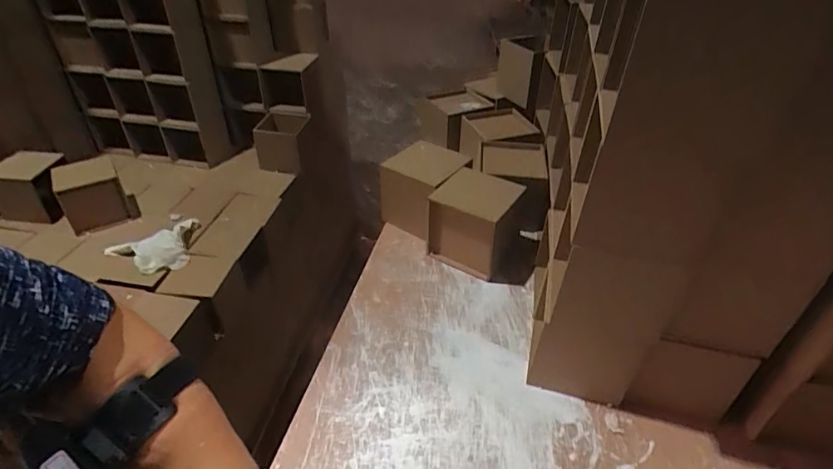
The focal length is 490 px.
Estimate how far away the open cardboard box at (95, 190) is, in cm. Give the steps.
Edges: (66, 218), (135, 197)
Real size ≈ 15.6 cm
Size in the image = √((135 - 66)² + (218 - 197)²) = 72 px
Depth = focal length × real size / size in the image = 490 × 15.6 / 72 = 106.2 cm
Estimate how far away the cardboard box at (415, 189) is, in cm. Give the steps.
Edges: (437, 145), (391, 224)
Real size ≈ 15.6 cm
Size in the image = √((437 - 391)² + (224 - 145)²) = 91 px
Depth = focal length × real size / size in the image = 490 × 15.6 / 91 = 84.0 cm
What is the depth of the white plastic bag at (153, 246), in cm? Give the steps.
Edges: (105, 255), (199, 220)
Real size ≈ 20.3 cm
Size in the image = √((199 - 105)² + (255 - 220)²) = 100 px
Depth = focal length × real size / size in the image = 490 × 20.3 / 100 = 99.5 cm
